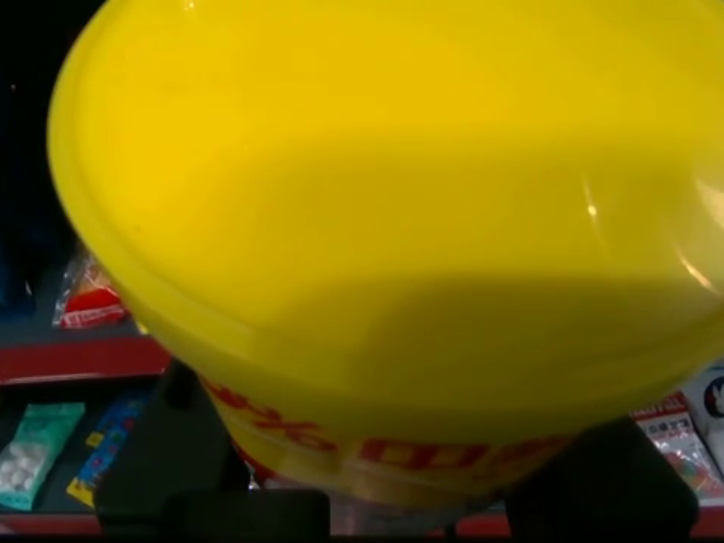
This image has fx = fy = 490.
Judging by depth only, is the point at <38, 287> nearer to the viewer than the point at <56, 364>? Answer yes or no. No
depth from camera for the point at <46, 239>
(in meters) 0.600m
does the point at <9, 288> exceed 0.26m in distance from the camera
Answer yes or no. Yes
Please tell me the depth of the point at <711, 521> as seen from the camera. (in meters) 0.627m
